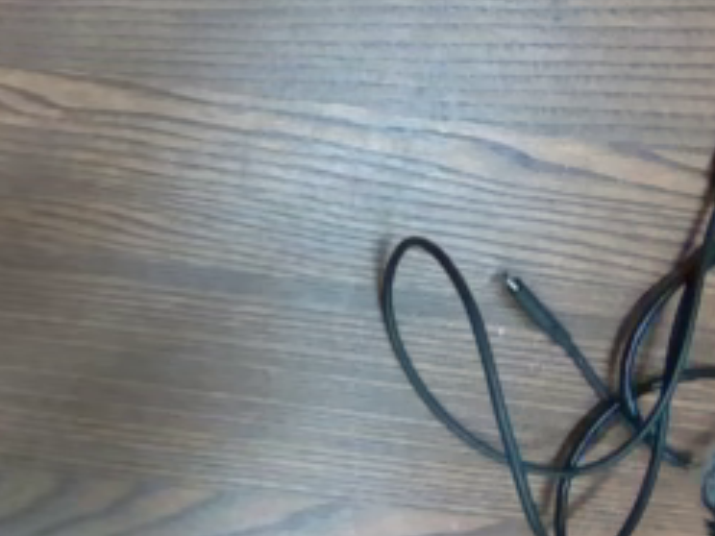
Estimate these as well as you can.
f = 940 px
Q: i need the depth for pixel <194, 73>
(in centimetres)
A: ~38 cm
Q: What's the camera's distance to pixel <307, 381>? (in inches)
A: ~16 in
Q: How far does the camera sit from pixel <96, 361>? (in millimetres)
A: ~380 mm
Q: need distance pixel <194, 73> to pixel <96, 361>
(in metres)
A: ~0.13 m
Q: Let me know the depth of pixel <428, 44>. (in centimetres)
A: ~39 cm
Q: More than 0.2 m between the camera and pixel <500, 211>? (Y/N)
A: Y
